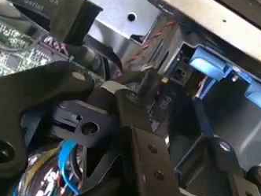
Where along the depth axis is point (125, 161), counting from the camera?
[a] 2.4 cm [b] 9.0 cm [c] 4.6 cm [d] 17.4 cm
b
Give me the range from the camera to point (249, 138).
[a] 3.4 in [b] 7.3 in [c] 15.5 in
b
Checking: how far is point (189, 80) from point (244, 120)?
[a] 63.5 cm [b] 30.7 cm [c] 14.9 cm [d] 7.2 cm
d
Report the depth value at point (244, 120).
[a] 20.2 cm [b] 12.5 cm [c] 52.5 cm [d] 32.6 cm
a
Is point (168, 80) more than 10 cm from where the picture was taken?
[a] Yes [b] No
a
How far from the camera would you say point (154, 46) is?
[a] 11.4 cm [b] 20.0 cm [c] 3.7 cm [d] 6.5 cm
b
